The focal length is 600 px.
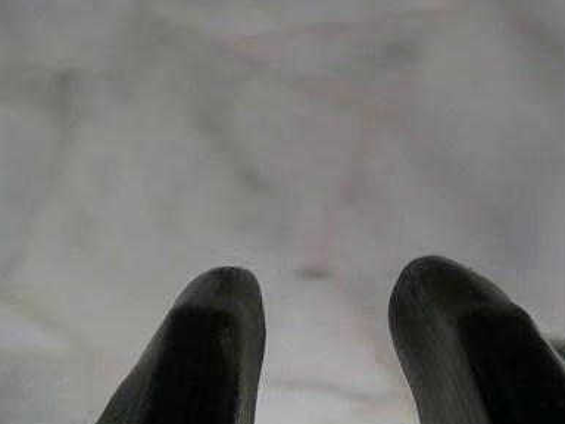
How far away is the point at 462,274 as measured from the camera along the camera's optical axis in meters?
0.088

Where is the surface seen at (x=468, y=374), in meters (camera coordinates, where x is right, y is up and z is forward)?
(0.020, -0.018, 0.065)

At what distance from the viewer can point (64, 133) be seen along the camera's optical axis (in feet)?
2.590

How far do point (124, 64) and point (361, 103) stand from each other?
0.311m

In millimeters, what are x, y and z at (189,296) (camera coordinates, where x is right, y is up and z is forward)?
(-13, -12, 82)

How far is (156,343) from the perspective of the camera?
0.071m

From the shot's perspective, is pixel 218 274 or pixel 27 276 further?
pixel 27 276

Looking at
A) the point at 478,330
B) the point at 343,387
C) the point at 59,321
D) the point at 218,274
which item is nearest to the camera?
the point at 478,330

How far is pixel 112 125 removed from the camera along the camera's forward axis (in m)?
0.781

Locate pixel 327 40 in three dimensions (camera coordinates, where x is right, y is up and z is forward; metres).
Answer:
(0.055, 0.210, 0.749)

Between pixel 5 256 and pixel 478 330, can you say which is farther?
pixel 5 256

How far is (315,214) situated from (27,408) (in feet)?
1.459

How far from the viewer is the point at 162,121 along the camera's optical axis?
0.772 metres

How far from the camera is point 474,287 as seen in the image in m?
0.082

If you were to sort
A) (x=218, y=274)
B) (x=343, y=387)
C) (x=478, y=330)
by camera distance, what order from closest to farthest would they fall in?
1. (x=478, y=330)
2. (x=218, y=274)
3. (x=343, y=387)

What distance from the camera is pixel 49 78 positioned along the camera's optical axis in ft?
2.620

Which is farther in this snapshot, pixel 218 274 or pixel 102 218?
pixel 102 218

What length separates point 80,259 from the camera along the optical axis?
76.7 centimetres

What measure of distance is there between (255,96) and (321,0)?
143mm

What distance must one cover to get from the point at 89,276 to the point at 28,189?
144mm

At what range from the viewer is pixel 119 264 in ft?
2.483

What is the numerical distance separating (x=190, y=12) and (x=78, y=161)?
0.239 meters

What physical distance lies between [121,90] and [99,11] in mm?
111
